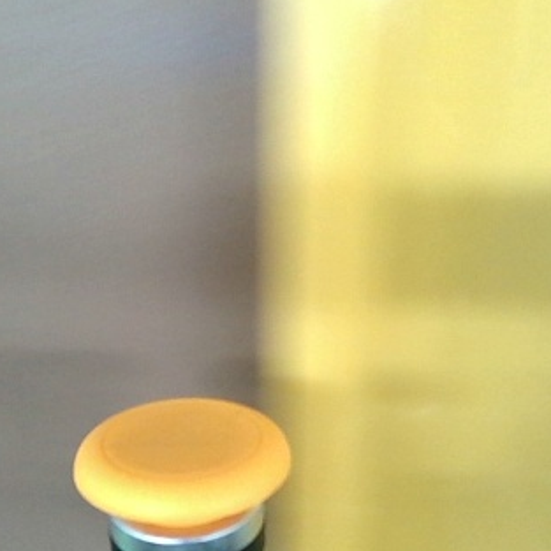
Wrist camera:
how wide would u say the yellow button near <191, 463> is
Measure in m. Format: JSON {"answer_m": 0.038}
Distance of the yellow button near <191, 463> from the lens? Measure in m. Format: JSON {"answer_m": 0.117}
